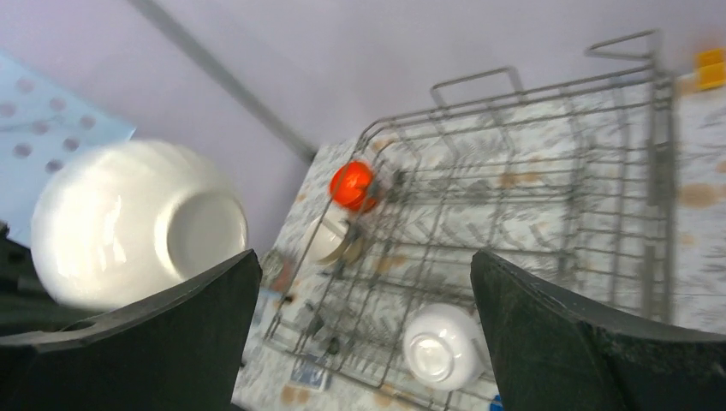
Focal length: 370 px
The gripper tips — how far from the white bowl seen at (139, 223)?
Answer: About 11.8 centimeters.
